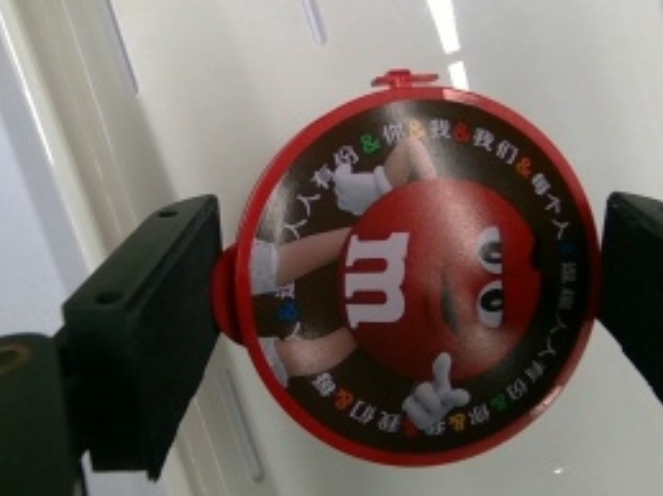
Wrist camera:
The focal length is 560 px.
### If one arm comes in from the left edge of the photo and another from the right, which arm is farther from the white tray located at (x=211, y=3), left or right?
Right.

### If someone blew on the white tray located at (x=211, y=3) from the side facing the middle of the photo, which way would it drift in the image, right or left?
Left.

